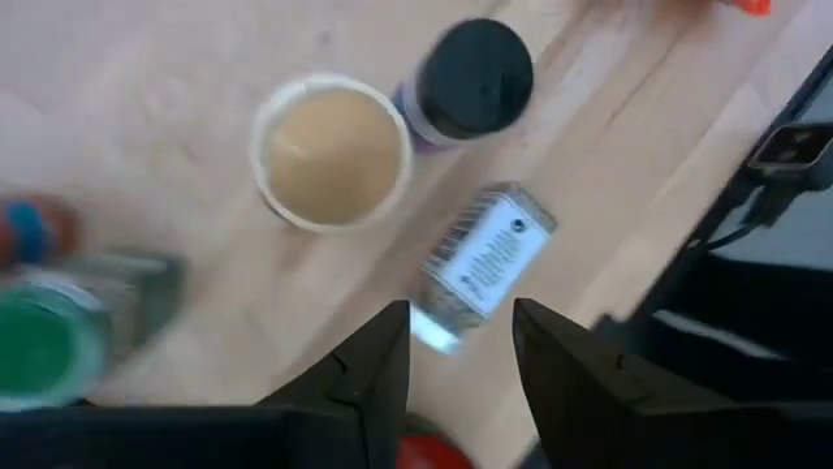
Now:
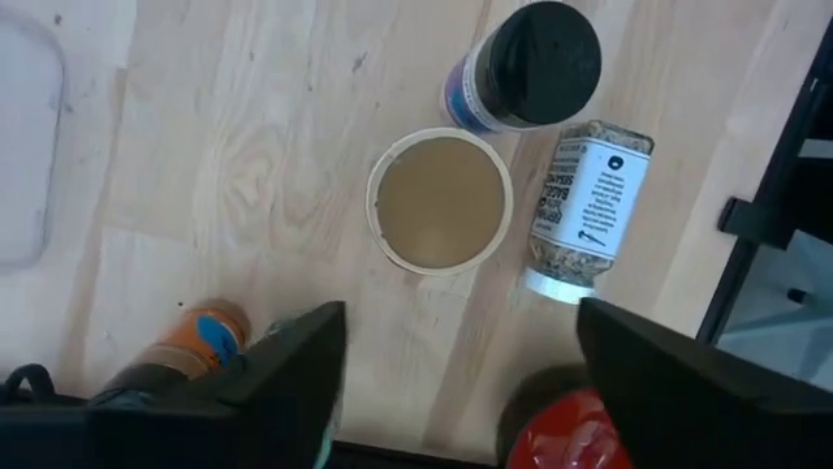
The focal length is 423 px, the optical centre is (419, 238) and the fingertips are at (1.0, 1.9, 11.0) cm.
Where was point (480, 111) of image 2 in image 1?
[415, 109]
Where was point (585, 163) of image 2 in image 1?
[490, 214]
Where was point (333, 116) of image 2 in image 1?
[283, 75]
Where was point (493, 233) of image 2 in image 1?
[370, 212]
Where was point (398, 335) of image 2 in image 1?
[246, 320]
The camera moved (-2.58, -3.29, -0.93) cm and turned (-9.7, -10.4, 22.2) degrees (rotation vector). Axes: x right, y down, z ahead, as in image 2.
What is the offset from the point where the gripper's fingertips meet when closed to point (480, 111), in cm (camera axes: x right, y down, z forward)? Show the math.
In image 1: (415, 109)
Lens distortion: small
Without the rotation = (415, 109) rotated by (9.7, 10.4, -22.2) degrees = (426, 24)
Disparity in y = 24 - 111 = -87 px
Pixels from centre = 24 - 238 = -214 px
Depth = (focal length × move down - pixels from centre × move ahead) / disparity = (423 × (-3.29) - (-214) × (-0.93)) / (-87) = (-1391.67 - 199.02) / (-87) = -1590.69 / (-87) = 18.3 cm
Right of the camera = (x - centre x) × depth / focal length = (480 - 419) × 18.3 / 423 = 2.6 cm
Down from the camera = (y - centre y) × depth / focal length = (111 - 238) × 18.3 / 423 = -5.5 cm
From the fingertips = (right, down, depth) - fingertips = (2.6, -5.5, 18.3) - (1.0, 1.9, 11.0) = (1.6, -7.4, 7.3) cm
Would the fingertips close on that exact spot? no
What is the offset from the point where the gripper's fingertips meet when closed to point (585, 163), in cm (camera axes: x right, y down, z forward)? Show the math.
In image 1: (490, 214)
Lens distortion: small
Without the rotation = (490, 214) rotated by (9.7, 10.4, -22.2) degrees = (544, 97)
Disparity in y = 97 - 163 = -66 px
Pixels from centre = 97 - 238 = -141 px
Depth = (focal length × move down - pixels from centre × move ahead) / disparity = (423 × (-3.29) - (-141) × (-0.93)) / (-66) = (-1391.67 - 131.13) / (-66) = -1522.8 / (-66) = 23.1 cm
Right of the camera = (x - centre x) × depth / focal length = (585 - 419) × 23.1 / 423 = 9.1 cm
Down from the camera = (y - centre y) × depth / focal length = (163 - 238) × 23.1 / 423 = -4.1 cm
From the fingertips = (right, down, depth) - fingertips = (9.1, -4.1, 23.1) - (1.0, 1.9, 11.0) = (8.1, -6.0, 12.1) cm
Would the fingertips close on that exact spot? no
